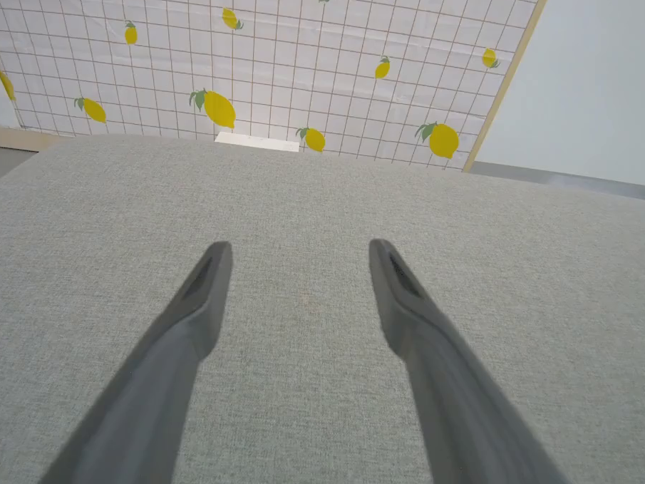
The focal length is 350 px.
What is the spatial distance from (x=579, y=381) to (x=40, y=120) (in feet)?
4.047

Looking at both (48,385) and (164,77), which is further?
(164,77)

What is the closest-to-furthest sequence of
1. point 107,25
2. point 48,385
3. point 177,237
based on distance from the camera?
point 48,385 < point 177,237 < point 107,25

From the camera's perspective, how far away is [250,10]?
722 mm

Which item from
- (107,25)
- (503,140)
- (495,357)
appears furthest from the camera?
(503,140)

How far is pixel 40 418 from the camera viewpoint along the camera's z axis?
0.158 m

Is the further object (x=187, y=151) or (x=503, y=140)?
(x=503, y=140)

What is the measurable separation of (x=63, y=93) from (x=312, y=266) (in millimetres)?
977

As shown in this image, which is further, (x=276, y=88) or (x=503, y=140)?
(x=503, y=140)

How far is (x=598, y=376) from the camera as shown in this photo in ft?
0.778

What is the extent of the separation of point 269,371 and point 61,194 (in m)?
0.259

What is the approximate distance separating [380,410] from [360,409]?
1.1 cm

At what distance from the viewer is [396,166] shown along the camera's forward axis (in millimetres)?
447

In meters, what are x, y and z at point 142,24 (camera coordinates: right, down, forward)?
(-0.412, -0.503, 0.727)

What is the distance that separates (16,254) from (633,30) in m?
1.388

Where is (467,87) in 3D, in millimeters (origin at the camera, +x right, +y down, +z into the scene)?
(348, -376, 852)

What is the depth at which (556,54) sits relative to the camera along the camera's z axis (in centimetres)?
96.7

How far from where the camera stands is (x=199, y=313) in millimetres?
79

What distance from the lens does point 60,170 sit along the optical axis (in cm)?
32.6

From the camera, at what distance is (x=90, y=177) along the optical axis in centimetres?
31.8

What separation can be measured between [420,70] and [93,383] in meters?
0.883

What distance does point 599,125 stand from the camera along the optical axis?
1103 millimetres

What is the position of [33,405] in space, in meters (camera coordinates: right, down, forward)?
(-0.148, 0.085, 0.162)
